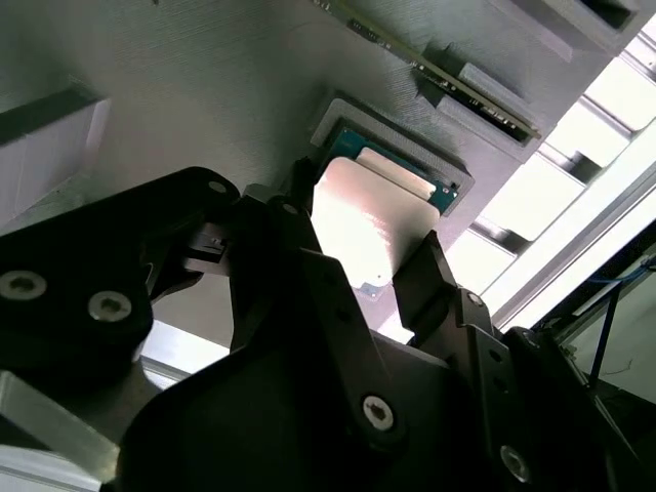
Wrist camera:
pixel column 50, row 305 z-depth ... 0.062 meters
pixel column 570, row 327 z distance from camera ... 1.095 meters
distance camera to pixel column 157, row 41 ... 0.129 meters
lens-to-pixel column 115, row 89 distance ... 0.137 meters
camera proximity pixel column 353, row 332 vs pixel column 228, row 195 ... pixel column 353, row 332
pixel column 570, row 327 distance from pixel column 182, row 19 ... 1.237 meters
